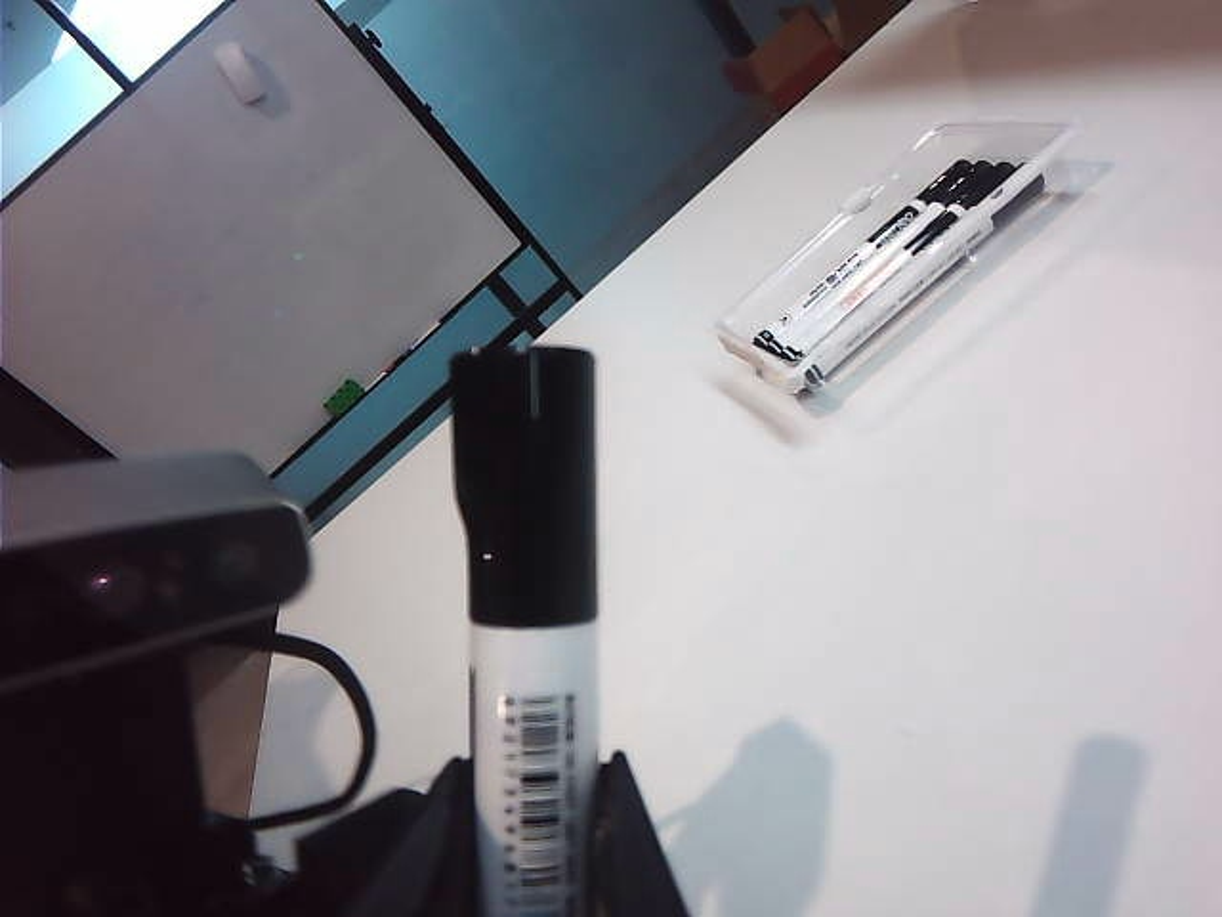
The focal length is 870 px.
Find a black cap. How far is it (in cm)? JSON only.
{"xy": [524, 405], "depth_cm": 9.6}
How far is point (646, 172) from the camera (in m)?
2.88
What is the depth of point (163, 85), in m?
1.95
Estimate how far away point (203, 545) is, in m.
0.15
